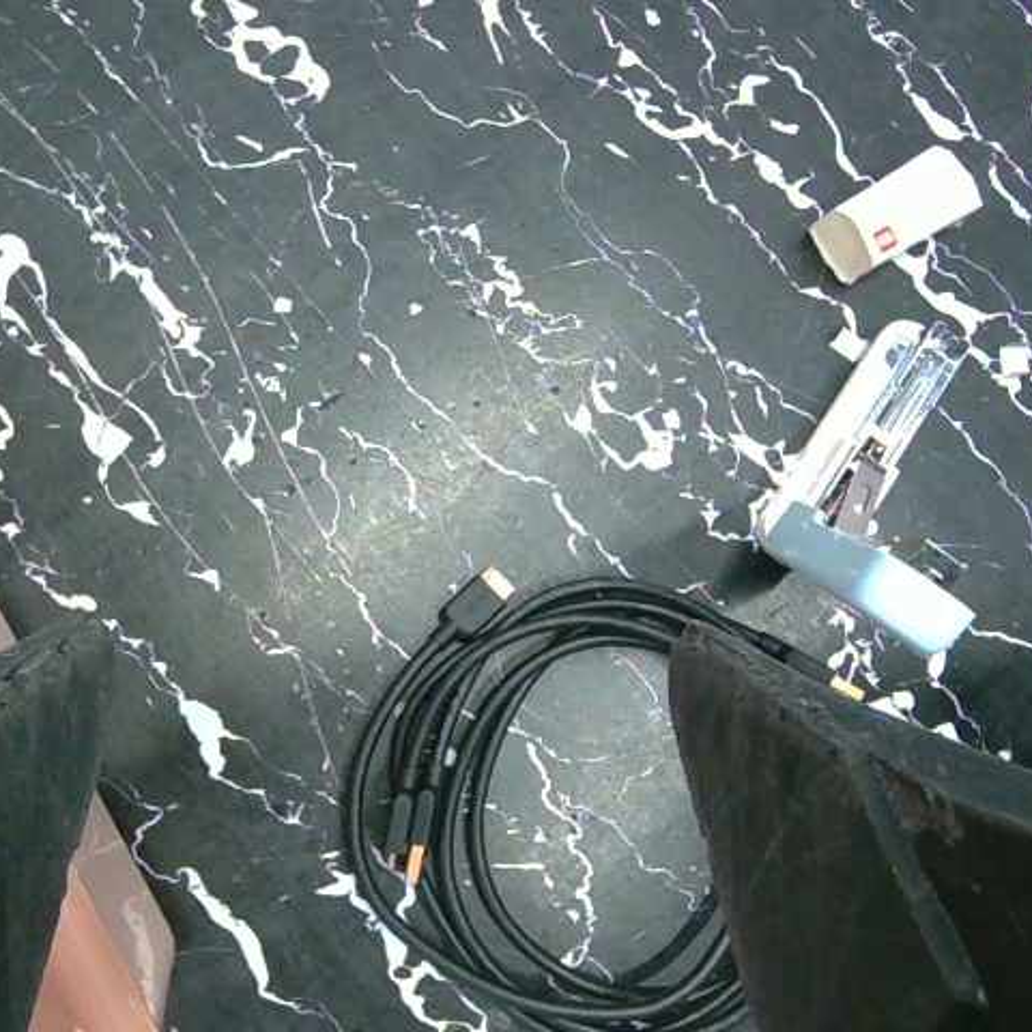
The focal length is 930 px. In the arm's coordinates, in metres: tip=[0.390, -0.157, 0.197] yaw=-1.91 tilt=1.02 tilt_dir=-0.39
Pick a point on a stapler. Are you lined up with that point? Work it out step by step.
Stapler: pixel (854, 431)
Spot straight below the gripper: (353, 649)
Error right in the image ≈ 0.183 m
Error up in the image ≈ 0.082 m
Image right, in the arm's axes = (cos(yaw), sin(yaw)) = (cos(-1.91), sin(-1.91)) = (-0.333, -0.943)
Image up, in the arm's axes = (-sin(yaw), cos(yaw)) = (0.943, -0.333)
Move = error right × image right + error up × image up = 0.183 × (-0.333, -0.943) + 0.082 × (0.943, -0.333) = (0.016, -0.200) m
Goal = tip + move = (0.390, -0.157) + (0.016, -0.200) = (0.406, -0.357) m
Length of the move = √(0.016² + (-0.200)²) = 0.201 m
Lined up (within 0.02 m)? 0.201 ≥ 0.02, so no
